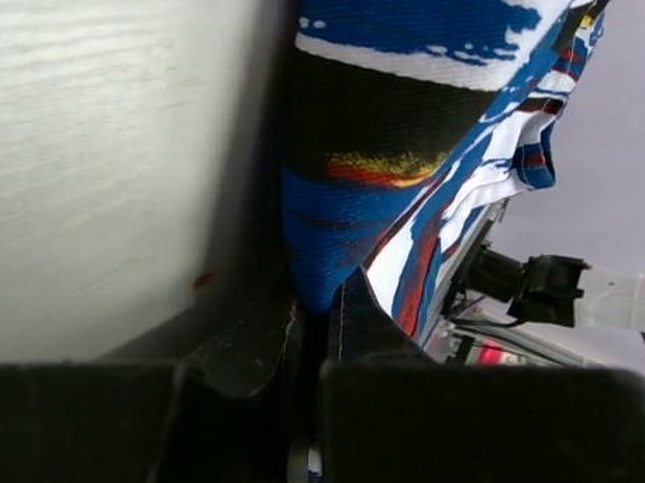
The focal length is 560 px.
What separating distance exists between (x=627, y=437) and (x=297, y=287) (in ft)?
0.297

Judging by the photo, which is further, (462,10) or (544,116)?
(544,116)

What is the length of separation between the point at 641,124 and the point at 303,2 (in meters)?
0.889

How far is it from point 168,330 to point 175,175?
3.4cm

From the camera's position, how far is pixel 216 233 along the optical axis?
0.112 metres

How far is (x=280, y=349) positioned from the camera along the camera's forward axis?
88 mm

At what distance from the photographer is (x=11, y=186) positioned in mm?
66

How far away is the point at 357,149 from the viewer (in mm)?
105

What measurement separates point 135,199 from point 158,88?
17 mm

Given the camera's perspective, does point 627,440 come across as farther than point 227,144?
No

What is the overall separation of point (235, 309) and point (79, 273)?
57 mm

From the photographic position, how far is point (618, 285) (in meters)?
0.654

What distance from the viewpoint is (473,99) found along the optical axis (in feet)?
0.341

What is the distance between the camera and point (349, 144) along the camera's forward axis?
0.343 feet

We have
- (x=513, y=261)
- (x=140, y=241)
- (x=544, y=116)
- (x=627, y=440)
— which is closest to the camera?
(x=627, y=440)

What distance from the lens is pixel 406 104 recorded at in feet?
0.333

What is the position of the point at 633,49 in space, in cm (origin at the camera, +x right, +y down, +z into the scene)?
(46.9, -28.9, 79.2)

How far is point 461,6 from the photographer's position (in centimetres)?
9.3

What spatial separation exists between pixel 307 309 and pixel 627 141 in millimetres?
888

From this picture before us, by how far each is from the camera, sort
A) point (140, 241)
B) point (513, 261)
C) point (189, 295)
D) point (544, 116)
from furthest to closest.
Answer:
point (513, 261) > point (544, 116) > point (189, 295) > point (140, 241)

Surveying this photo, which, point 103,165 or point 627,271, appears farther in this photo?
point 627,271

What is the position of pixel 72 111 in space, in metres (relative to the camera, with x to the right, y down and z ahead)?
(-0.031, -0.016, 0.069)

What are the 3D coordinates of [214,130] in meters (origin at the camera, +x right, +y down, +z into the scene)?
(-0.019, -0.020, 0.097)
